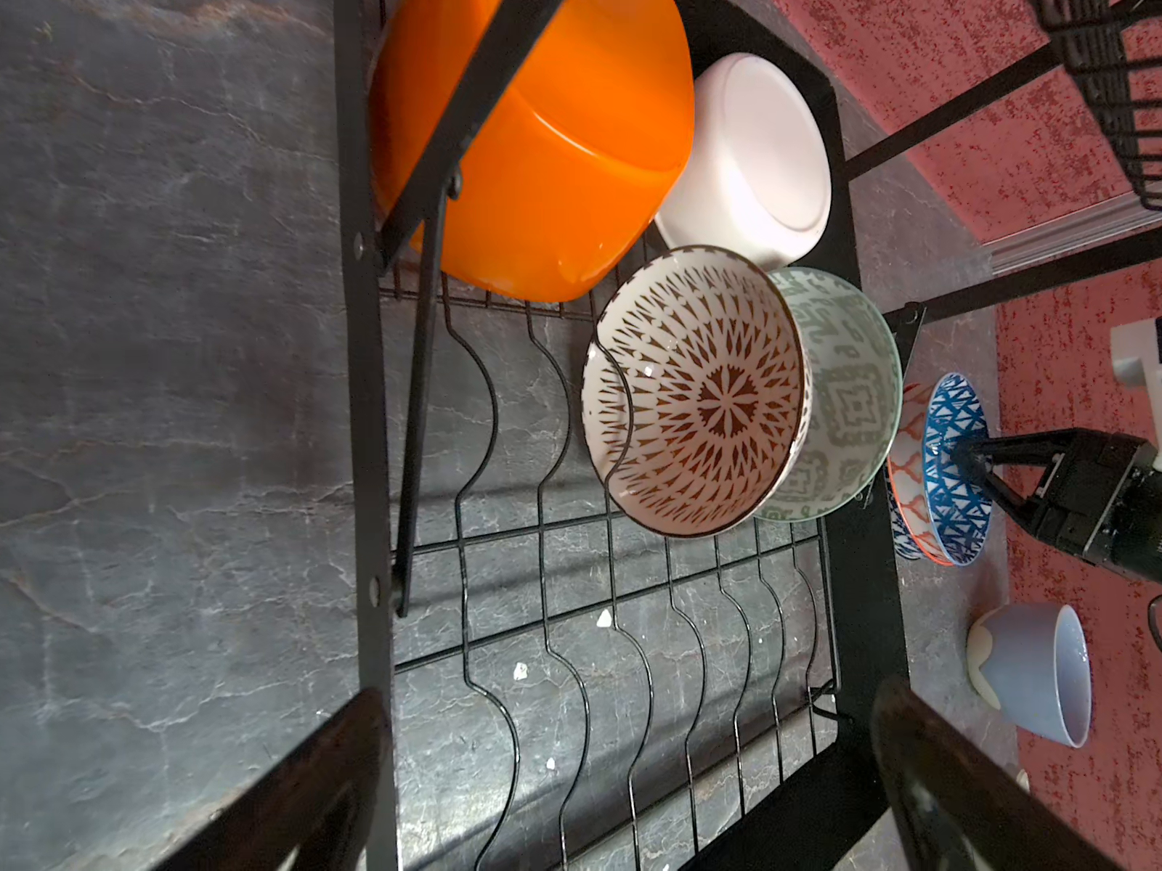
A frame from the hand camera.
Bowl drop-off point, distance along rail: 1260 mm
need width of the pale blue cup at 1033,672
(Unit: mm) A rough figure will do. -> 126 millimetres
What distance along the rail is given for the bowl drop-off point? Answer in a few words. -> 1260 mm
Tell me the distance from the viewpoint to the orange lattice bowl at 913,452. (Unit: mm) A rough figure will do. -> 290 millimetres
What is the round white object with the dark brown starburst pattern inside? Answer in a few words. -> A patterned bowl
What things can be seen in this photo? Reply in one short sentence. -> A black wire dish rack holds several bowls and other dishes, with a cup, more patterned bowls and another gripper beside it.
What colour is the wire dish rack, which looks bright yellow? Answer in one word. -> Black
